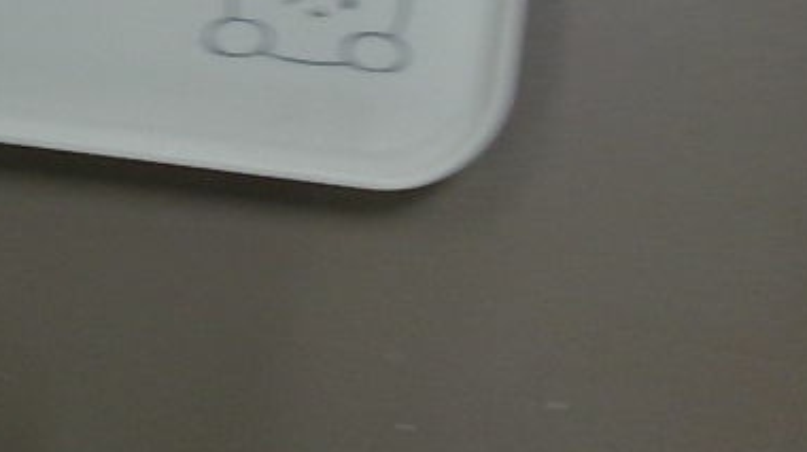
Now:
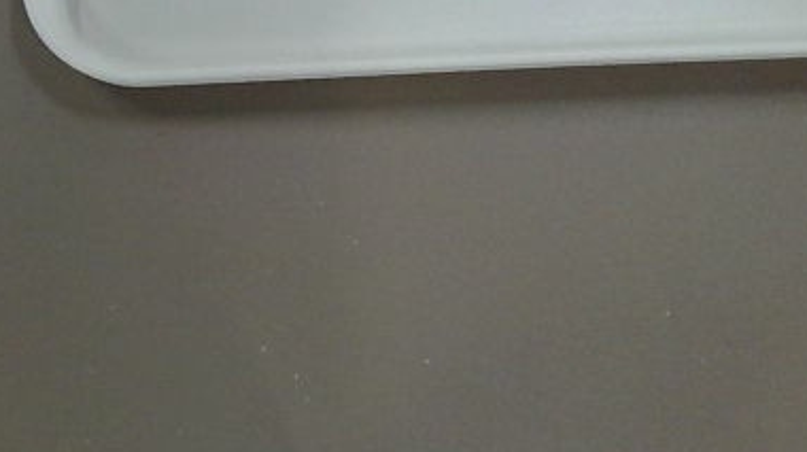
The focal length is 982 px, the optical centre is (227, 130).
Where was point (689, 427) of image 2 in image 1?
out of view
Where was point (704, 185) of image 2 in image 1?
[75, 267]
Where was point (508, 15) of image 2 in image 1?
out of view
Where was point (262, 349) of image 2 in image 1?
out of view
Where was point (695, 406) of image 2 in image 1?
out of view
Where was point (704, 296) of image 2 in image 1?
[45, 368]
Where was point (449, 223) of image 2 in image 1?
out of view
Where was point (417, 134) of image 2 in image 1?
out of view
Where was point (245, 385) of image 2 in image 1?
out of view
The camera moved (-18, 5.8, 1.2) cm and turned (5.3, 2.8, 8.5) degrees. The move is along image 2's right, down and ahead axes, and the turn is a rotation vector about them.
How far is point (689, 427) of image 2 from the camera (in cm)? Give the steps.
Match in image 1: out of view, so can't triangulate
Depth: about 25.3 cm
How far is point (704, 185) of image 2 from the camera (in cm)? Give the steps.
Match in image 1: (75, 267)
Lens distortion: small
With the camera's turn undone = (75, 267) rotated by (-5.3, -2.8, -8.5) degrees = (52, 388)
Shift in x = 52 - 704 = -652 px
Pixels from centre = 52 - 227 = -175 px
Depth = (focal length * move right - pixels from centre * move ahead) / shift = (982 * (-18) - (-175) * 1.2) / (-652) = (-17676 - (-210)) / (-652) = -17466 / (-652) = 26.8 cm
